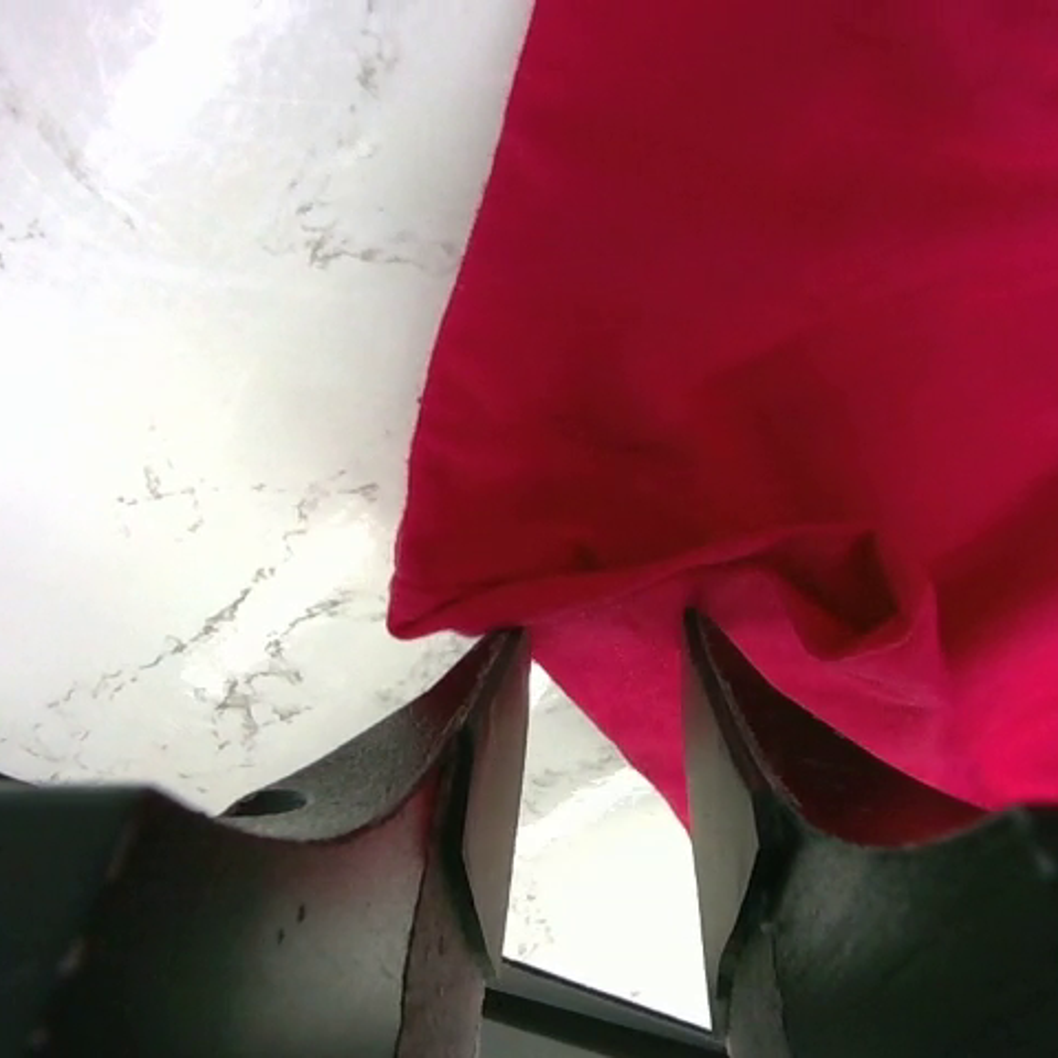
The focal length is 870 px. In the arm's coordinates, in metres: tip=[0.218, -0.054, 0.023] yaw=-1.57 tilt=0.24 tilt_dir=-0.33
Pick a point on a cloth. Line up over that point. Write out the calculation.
Cloth: at (869, 340)
Going straight down, the gripper lands at: (596, 609)
Gap right in the picture ≈ 0.043 m
Gap up in the picture ≈ 0.048 m
Picture right, in the arm's axes = (cos(yaw), sin(yaw)) = (cos(-1.57), sin(-1.57)) = (0.001, -1.000)
Picture up, in the arm's axes = (-sin(yaw), cos(yaw)) = (1.000, 0.001)
Move = gap right × picture right + gap up × picture up = 0.043 × (0.001, -1.000) + 0.048 × (1.000, 0.001) = (0.048, -0.043) m
New position = tip + move = (0.218, -0.054) + (0.048, -0.043) = (0.266, -0.097) m
Length of the move = √(0.048² + (-0.043)²) = 0.064 m
Lined up before moving (within 0.02 m)? 0.064 ≥ 0.02, so no
